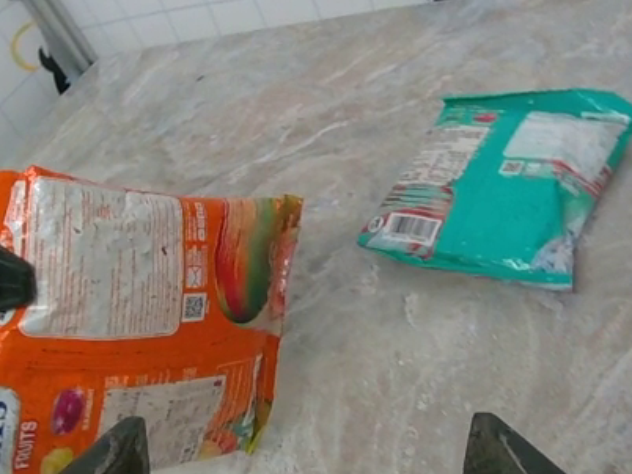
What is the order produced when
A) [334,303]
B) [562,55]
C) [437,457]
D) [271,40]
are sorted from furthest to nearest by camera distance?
[271,40], [562,55], [334,303], [437,457]

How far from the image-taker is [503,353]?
32.5 centimetres

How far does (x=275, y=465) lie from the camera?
32.8 centimetres

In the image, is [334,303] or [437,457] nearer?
[437,457]

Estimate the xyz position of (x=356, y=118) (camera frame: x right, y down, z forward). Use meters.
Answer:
(0.034, -0.102, 0.530)

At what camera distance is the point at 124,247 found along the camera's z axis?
0.769ft

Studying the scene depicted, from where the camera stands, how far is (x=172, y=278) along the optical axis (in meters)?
0.249

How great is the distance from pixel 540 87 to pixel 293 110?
8.71 inches

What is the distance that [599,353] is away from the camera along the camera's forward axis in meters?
0.306

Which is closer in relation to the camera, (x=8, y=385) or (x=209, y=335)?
(x=8, y=385)

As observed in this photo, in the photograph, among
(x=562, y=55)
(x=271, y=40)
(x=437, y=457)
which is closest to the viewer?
(x=437, y=457)

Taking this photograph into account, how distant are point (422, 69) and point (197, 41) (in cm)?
36.7

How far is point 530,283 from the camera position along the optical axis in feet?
1.099

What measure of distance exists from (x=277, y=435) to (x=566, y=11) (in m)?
0.428

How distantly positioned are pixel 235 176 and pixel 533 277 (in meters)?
0.287

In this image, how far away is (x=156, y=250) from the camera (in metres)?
0.243

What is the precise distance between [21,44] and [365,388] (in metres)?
0.776

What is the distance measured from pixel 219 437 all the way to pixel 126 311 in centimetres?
8.8

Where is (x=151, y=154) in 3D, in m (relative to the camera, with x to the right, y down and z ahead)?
(-0.168, -0.084, 0.622)

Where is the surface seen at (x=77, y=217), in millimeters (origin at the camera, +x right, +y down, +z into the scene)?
(-87, -7, 222)

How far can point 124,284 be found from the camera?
235mm

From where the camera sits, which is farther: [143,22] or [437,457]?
[143,22]

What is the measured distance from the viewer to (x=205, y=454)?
0.286 meters
